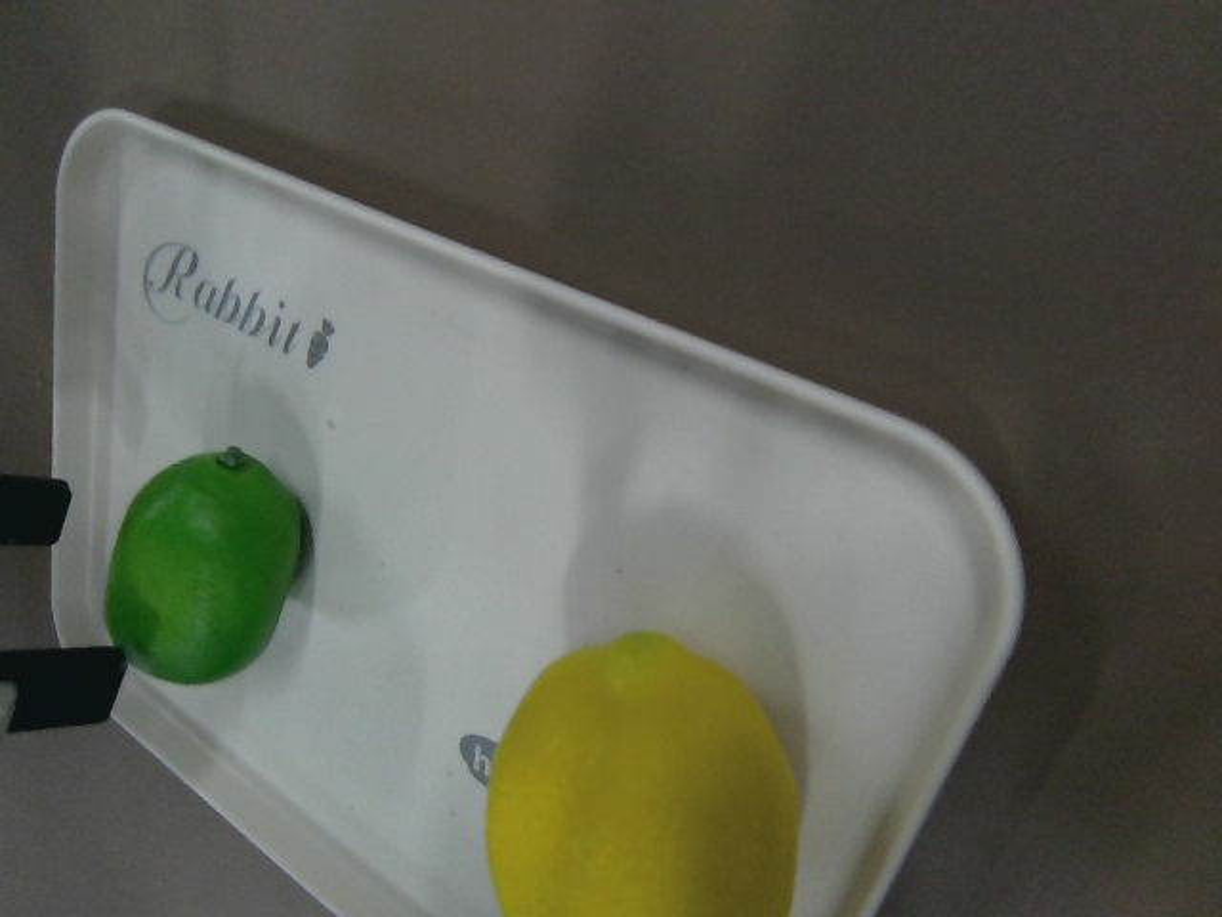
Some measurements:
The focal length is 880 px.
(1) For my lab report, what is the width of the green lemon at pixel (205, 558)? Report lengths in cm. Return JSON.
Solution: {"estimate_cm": 5.0}
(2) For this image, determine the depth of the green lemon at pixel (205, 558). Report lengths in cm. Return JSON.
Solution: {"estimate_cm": 24.8}
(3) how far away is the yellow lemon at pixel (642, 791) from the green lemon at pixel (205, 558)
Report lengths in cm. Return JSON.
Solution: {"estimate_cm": 15.2}
